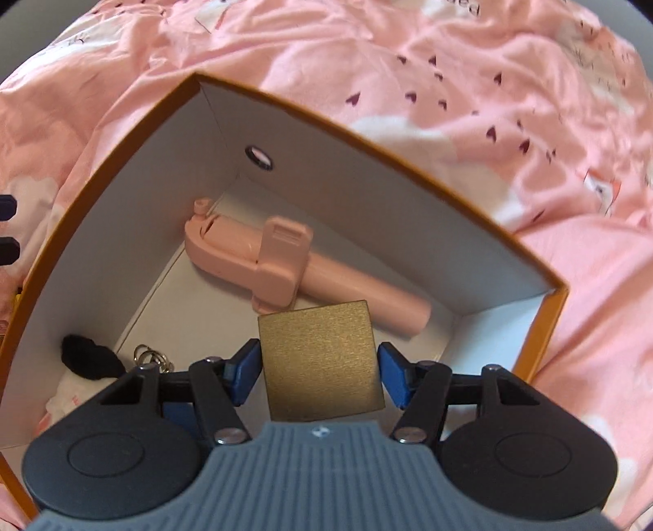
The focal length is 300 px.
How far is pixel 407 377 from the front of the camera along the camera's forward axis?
0.097 m

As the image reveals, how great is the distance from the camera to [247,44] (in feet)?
0.755

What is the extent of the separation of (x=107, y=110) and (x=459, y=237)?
0.330 meters

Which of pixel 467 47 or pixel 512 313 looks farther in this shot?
pixel 467 47

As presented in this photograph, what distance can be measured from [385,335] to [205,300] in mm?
130

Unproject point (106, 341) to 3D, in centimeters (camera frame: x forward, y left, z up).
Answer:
(18.7, 16.3, -5.0)

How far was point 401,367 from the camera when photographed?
0.341 ft

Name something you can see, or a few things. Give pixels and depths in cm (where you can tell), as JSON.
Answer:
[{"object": "key ring", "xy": [149, 355]}, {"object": "small gold box", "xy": [323, 364], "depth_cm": 12.8}, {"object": "pink selfie stick", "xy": [261, 262], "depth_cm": 19.1}]

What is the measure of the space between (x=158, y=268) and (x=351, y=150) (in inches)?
6.55

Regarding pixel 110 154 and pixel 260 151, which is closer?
pixel 110 154

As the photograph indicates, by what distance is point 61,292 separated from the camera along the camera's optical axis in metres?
0.126

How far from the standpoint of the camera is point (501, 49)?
0.825 ft

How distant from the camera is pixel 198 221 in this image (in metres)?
0.198

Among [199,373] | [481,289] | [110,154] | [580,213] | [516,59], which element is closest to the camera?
[199,373]

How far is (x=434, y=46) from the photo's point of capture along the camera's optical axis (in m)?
0.248

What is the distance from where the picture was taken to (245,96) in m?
0.129

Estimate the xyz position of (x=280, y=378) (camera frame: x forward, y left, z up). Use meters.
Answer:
(0.126, 0.017, -0.044)

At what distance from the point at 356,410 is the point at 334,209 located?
118 mm
